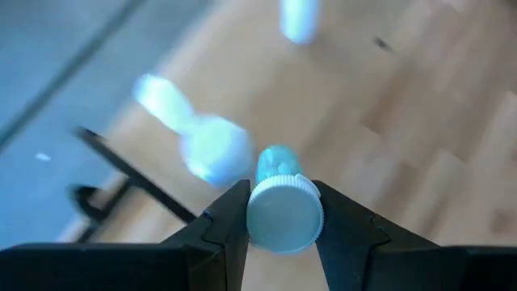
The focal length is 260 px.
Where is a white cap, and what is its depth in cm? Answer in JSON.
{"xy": [284, 212], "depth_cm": 8.7}
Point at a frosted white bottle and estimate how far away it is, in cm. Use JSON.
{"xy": [295, 23], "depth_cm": 27.9}
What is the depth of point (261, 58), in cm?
30.0
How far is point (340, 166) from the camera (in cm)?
40.5
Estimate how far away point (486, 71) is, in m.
0.427
